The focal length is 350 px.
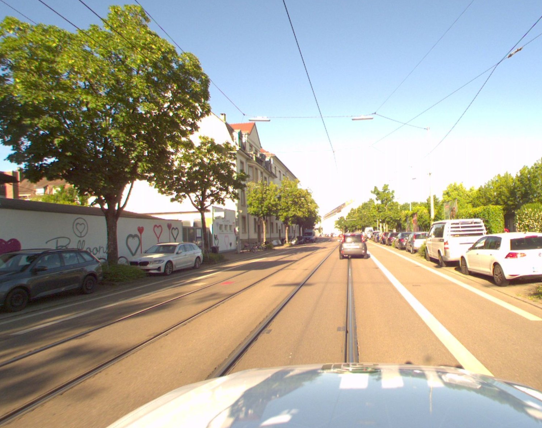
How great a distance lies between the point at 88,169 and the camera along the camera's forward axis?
1448cm

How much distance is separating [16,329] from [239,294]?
4.31 m

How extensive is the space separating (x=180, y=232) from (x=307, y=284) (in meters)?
18.0

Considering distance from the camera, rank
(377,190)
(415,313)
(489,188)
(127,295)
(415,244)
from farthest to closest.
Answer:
1. (489,188)
2. (377,190)
3. (415,244)
4. (127,295)
5. (415,313)

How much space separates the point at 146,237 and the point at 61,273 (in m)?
11.4

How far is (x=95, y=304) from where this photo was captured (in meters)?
10.2

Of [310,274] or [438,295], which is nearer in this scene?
[438,295]

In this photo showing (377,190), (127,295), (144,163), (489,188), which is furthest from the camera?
(489,188)

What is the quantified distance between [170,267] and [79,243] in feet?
12.8

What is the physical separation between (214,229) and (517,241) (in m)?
27.2

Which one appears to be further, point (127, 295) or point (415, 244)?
point (415, 244)

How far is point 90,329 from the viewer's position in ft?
23.0

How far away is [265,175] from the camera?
5354cm

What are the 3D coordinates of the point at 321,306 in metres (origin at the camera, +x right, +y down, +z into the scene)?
(1.07, 1.89, 7.15)

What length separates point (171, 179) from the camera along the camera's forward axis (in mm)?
22024

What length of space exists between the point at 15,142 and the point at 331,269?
38.2ft

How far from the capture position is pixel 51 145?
12880mm

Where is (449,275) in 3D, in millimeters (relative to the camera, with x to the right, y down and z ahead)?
(6276, 2119, 11288)

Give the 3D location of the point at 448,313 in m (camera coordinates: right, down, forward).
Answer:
(3.33, 1.85, 6.01)

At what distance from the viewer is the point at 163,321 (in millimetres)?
6955

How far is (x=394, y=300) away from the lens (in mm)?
7389

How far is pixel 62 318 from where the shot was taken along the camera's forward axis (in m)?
8.50

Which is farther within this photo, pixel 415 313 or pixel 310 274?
pixel 310 274
